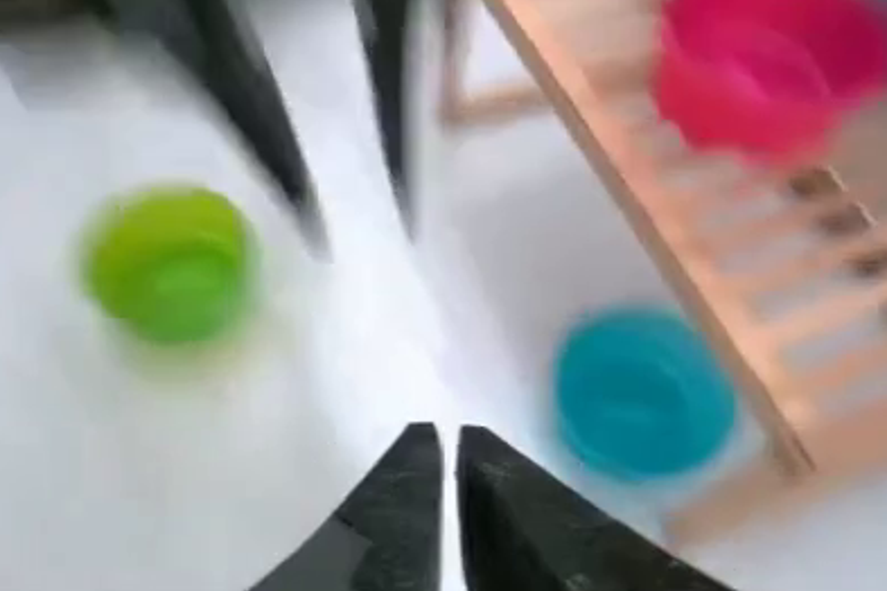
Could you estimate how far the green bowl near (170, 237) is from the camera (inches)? I'd say 22.3 inches.
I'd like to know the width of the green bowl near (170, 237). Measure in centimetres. Approximately 12.6 centimetres.
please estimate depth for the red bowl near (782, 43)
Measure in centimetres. The depth is 40.3 centimetres.
